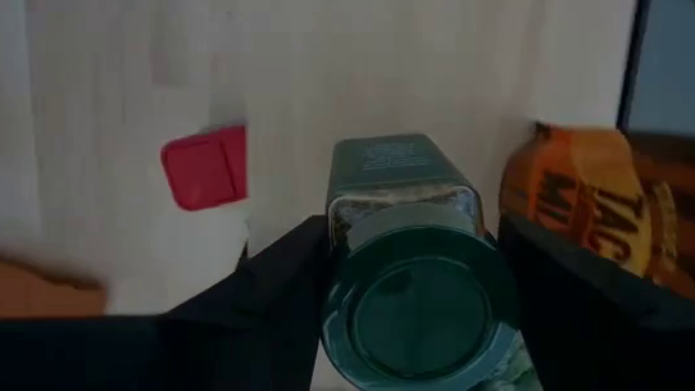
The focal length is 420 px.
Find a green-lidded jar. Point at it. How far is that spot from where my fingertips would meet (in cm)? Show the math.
Where the fingertips would meet: at (417, 231), depth ≈ 10.9 cm
Green-lidded jar: at (419, 314), depth ≈ 8.7 cm
Ahead = object depth - fingertip depth = 8.7 - 10.9 = -2.2 cm
Right of the fingertips ≈ -0.2 cm
Down from the fingertips ≈ 1.4 cm
Distance = sqrt(ahead^2 + right^2 + down^2) = sqrt((-2.2)^2 + (-0.2)^2 + 1.4^2) = 2.6 cm
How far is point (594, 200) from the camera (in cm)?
15.6
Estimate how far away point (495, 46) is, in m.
0.206
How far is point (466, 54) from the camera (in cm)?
20.5
